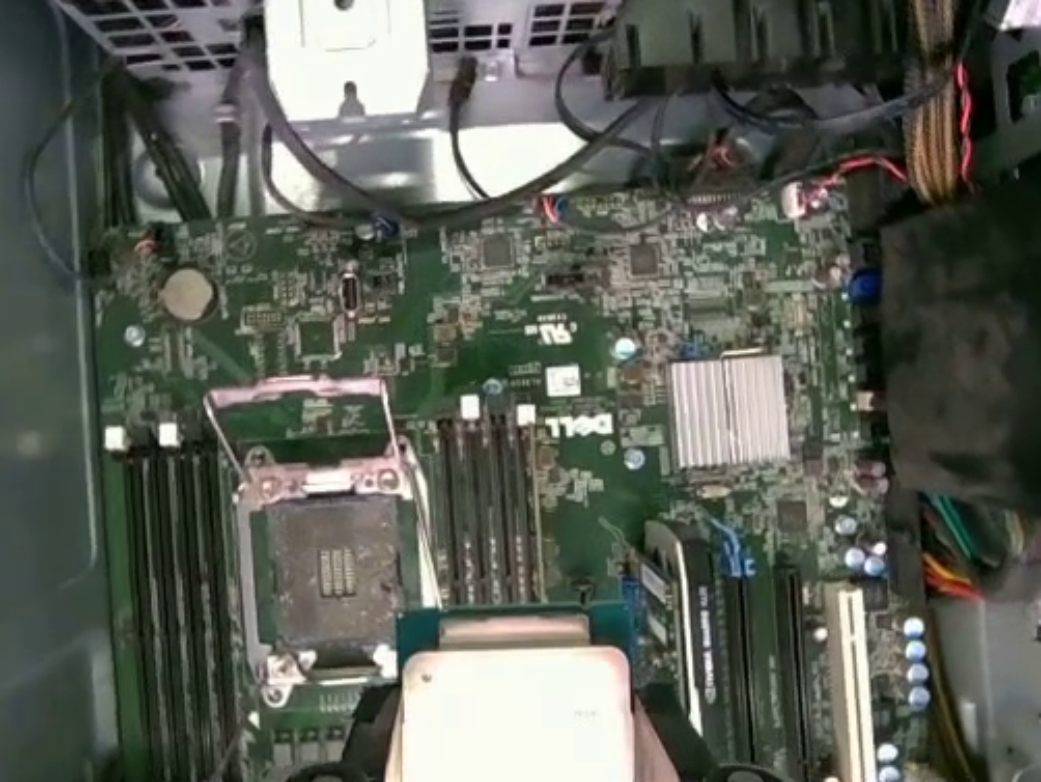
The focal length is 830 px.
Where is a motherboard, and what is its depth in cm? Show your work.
Location: (366, 424)
Edges: (107, 530), (886, 489)
Size in the image = √((886 − 107)² + (530 − 489)²) = 780 px
True size ≈ 30.9 cm
Depth = focal length × true size ÷ size in the image = 830 × 30.9 ÷ 780 = 32.9 cm
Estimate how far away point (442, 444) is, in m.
0.324
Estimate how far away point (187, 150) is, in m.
0.349
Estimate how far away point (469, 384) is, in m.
0.329
